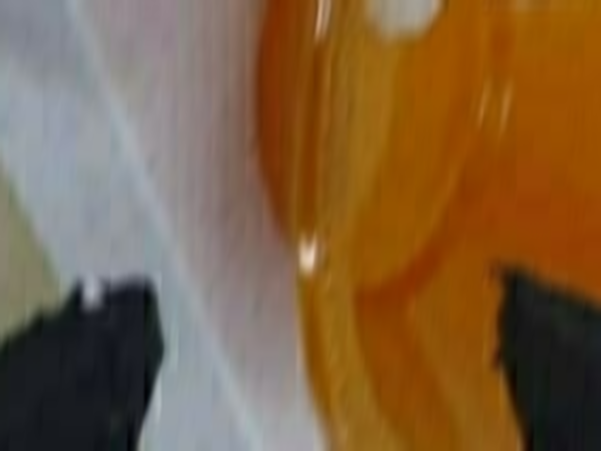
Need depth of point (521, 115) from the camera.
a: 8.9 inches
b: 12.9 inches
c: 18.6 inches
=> b
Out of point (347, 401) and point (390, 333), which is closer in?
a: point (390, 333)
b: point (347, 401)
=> b
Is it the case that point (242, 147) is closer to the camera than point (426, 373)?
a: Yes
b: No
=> a
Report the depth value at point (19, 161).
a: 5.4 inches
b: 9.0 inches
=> b
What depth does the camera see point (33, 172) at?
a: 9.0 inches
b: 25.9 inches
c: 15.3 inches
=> a
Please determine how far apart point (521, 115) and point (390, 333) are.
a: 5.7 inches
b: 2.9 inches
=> b
